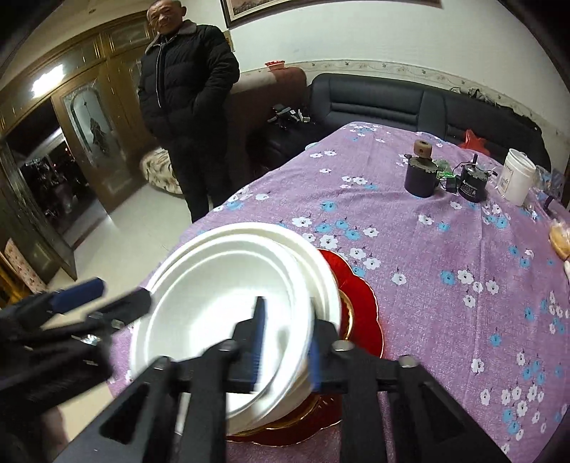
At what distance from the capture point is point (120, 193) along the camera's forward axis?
2.26 metres

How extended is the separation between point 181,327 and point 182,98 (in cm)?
96.7

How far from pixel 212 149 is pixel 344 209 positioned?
922 millimetres

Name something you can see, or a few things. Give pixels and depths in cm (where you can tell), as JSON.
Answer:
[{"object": "dark jar", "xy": [420, 178], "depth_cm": 30.3}, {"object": "white bowls", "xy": [221, 292], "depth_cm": 16.0}, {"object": "red plate", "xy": [360, 313], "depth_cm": 16.8}, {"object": "white tub", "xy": [517, 178]}]

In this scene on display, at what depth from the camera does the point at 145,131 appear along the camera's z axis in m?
2.23

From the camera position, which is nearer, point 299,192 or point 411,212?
point 411,212

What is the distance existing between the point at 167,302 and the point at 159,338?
0.03 meters

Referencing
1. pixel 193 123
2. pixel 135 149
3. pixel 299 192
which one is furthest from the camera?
pixel 135 149

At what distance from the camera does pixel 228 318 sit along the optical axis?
0.493ft

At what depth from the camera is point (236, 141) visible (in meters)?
1.22

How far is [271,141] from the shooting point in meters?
1.21

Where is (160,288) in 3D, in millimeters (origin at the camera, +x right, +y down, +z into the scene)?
(-95, 33, 150)

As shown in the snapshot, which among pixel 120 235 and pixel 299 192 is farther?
pixel 120 235

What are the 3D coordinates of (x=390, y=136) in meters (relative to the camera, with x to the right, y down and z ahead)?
(0.301, -0.303, 0.498)

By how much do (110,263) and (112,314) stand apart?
206.9 centimetres

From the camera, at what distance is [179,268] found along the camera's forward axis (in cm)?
15.9

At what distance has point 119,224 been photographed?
194.0 cm

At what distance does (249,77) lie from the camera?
108.9 centimetres
